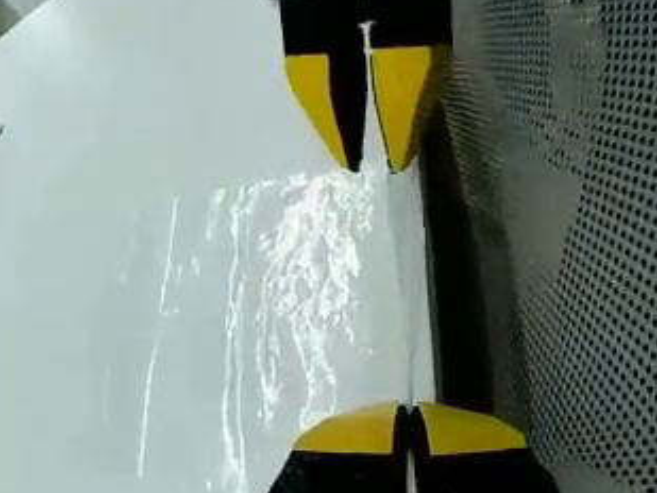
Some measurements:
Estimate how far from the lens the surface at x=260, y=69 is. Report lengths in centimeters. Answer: Its depth is about 31.0 centimeters.
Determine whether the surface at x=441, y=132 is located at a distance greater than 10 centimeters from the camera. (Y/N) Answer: Y
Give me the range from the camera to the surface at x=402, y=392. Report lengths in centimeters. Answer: That's 18.1 centimeters.
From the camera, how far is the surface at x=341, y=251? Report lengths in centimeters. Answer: 22.0 centimeters from the camera.
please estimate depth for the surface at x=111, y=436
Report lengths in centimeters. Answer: Depth: 22.9 centimeters.
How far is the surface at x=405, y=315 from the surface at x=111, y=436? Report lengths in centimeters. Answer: I get 18.8 centimeters.
